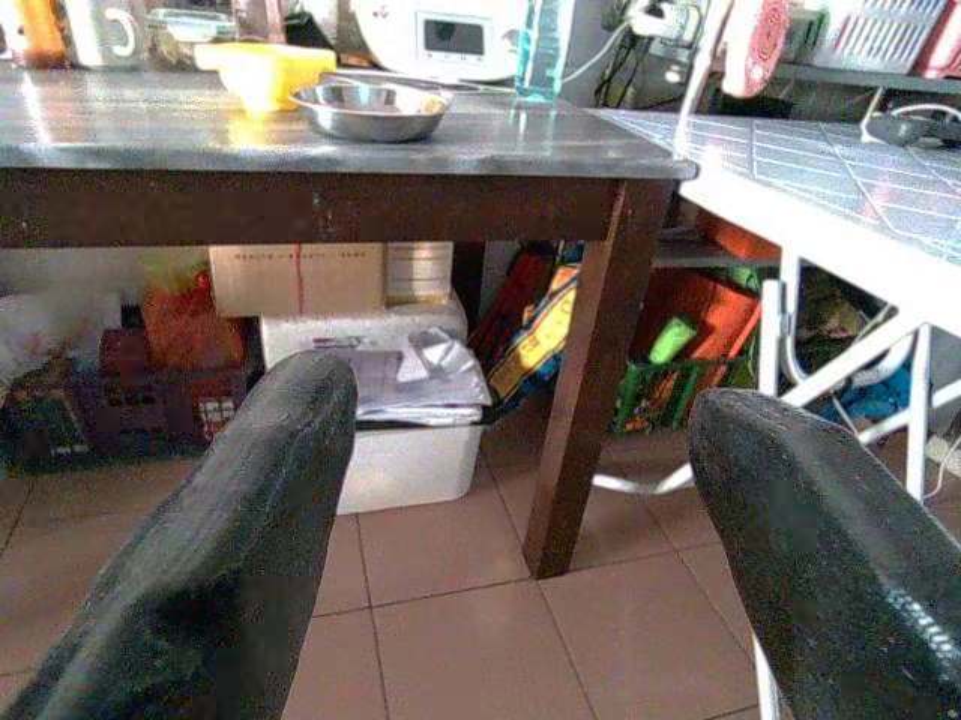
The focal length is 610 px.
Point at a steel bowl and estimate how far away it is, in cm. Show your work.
Position in the image: (338, 113)
Endpoints: (306, 108), (442, 117)
Size in the image = sqrt((442 - 306)^2 + (117 - 108)^2) = 136 px
Actual size ≈ 12.6 cm
Depth = focal length * actual size / size in the image = 610 * 12.6 / 136 = 56.5 cm
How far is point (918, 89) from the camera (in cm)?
108.4
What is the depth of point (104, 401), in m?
1.080
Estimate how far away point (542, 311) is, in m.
1.074
